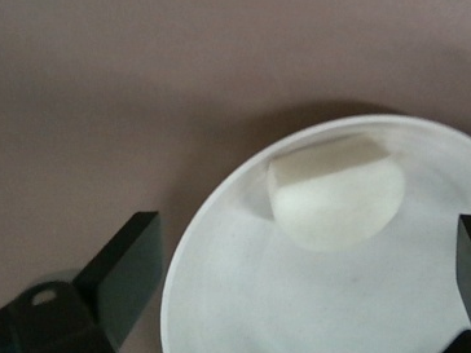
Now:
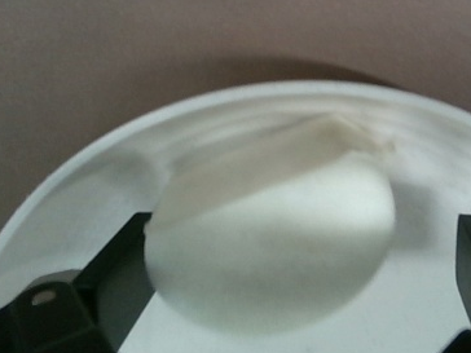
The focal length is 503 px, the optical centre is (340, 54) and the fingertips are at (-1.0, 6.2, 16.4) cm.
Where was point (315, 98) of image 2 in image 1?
[353, 126]
